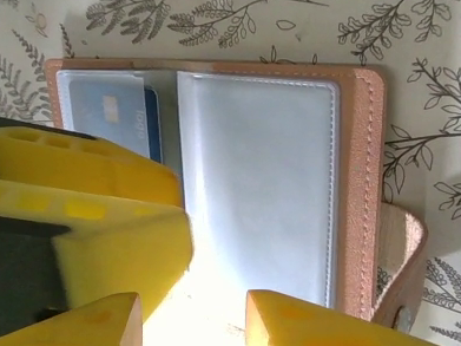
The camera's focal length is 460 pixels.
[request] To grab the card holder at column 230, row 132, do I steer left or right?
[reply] That's right.
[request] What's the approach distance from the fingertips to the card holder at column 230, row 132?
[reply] Estimated 74 millimeters.
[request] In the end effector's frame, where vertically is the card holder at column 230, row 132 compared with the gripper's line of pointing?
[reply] It's 7 millimeters up.
